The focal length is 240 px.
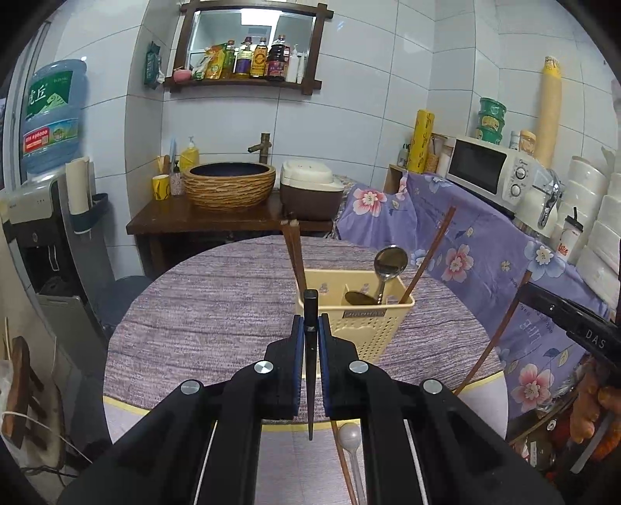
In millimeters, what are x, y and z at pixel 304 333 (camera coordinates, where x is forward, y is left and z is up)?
(107, 3, -34)

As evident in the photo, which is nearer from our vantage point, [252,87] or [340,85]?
[252,87]

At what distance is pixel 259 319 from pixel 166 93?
46.24 inches

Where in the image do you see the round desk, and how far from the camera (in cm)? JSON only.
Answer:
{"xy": [217, 311], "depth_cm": 42.0}

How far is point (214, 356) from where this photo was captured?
335 millimetres

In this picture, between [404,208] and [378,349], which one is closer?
[378,349]

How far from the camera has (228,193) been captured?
767 millimetres

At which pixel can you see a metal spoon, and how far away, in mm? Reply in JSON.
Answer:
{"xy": [389, 264], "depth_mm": 301}

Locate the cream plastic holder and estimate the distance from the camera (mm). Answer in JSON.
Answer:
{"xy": [363, 326], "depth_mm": 278}

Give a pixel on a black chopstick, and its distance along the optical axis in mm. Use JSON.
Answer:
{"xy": [311, 350], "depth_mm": 122}

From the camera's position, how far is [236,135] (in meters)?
1.026

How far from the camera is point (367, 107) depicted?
1092 mm

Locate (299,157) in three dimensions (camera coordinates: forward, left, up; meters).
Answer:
(1.173, 0.062, 0.547)

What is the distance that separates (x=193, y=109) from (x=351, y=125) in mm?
834

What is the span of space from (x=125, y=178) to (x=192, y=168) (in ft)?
0.996

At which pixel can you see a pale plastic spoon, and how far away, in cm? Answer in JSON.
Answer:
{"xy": [351, 439], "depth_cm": 24.3}

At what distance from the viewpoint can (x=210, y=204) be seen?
0.792 meters

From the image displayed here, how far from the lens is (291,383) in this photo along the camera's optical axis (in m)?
0.075

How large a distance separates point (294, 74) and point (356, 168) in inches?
25.02

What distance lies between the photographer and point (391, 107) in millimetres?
1111

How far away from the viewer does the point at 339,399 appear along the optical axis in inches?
2.74

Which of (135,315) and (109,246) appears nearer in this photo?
(135,315)
